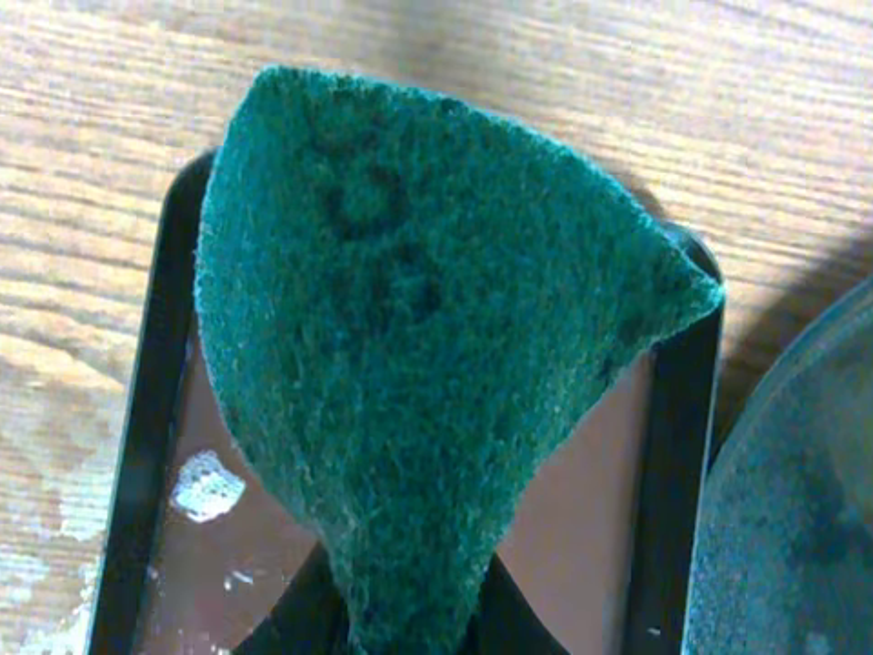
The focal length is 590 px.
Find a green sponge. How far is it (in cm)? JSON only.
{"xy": [444, 279], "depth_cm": 6.5}
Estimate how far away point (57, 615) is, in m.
0.210
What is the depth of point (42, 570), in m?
0.210
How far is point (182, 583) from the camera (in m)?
0.206
